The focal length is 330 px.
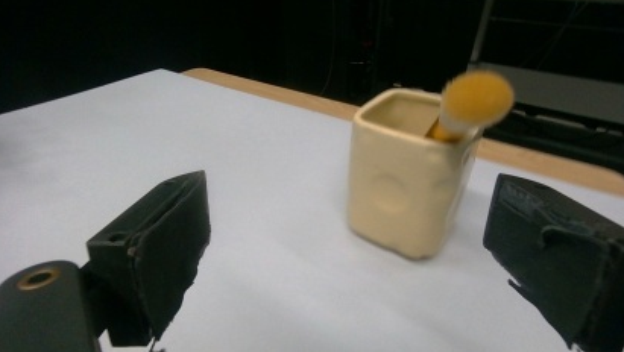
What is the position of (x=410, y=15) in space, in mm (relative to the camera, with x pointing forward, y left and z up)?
(2036, -615, 998)

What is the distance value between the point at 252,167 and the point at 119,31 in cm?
114.7

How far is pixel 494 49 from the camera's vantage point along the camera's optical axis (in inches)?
66.77

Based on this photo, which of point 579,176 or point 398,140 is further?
point 579,176

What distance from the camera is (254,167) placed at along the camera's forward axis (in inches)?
15.38

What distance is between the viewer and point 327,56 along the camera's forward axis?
5.183 feet

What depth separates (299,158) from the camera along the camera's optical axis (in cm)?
40.7

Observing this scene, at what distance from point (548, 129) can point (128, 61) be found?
2.095 metres

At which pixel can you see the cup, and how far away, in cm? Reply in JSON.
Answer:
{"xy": [406, 175], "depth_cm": 22.9}

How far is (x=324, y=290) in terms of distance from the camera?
251 millimetres

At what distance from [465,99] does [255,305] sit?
0.195 meters

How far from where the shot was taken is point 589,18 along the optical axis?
4.756 feet

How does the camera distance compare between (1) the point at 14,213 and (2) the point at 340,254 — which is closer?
(2) the point at 340,254

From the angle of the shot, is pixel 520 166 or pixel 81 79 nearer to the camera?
pixel 520 166

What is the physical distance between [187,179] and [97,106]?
0.571m

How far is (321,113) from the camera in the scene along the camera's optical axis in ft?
1.840

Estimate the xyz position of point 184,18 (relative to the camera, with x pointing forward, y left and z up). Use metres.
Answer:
(1.429, 0.555, 0.685)

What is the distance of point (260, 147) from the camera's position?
42.8 cm
